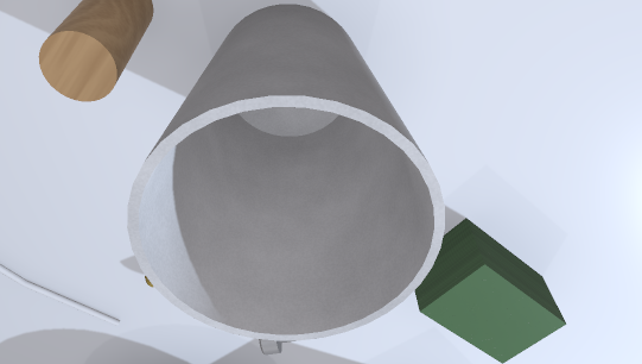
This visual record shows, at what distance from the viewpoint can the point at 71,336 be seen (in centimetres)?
33.5

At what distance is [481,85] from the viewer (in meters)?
0.251

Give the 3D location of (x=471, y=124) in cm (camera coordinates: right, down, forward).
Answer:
(7.0, -2.7, 26.2)

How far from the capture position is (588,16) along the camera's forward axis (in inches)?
9.28

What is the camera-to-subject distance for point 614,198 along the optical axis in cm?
29.2

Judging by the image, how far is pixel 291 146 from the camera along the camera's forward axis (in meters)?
0.252

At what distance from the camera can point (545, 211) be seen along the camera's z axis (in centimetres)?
29.4

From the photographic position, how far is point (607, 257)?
1.035ft

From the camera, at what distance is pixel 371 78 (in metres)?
0.178

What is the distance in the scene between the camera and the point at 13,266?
0.985 ft
